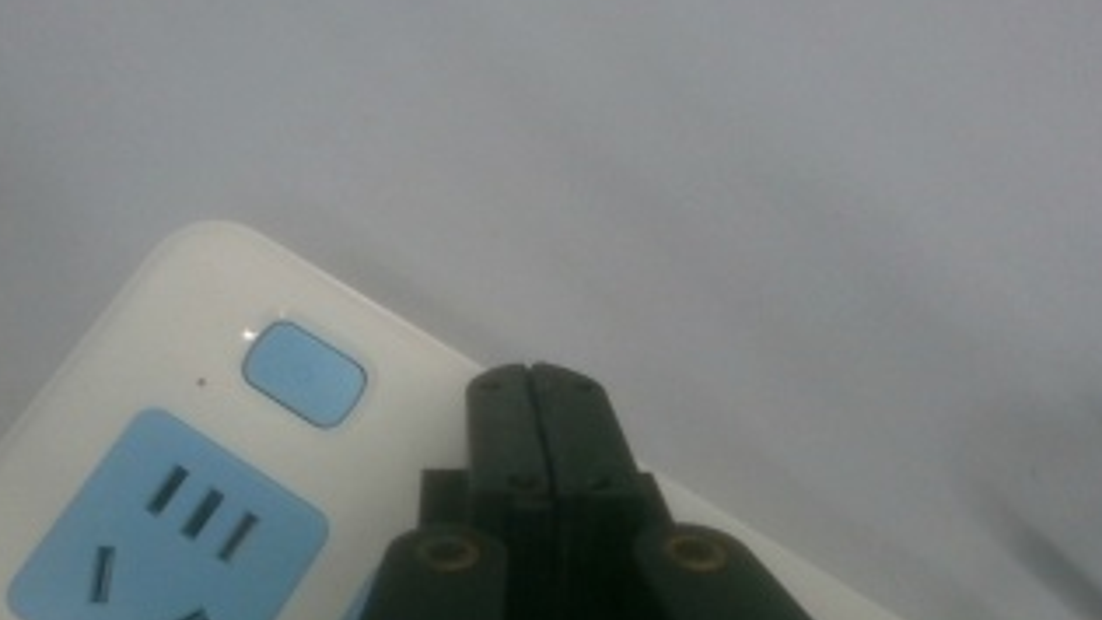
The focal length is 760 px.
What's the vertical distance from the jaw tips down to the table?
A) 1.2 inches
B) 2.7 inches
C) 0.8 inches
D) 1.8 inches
A
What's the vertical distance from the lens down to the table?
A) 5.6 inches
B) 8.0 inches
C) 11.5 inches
A
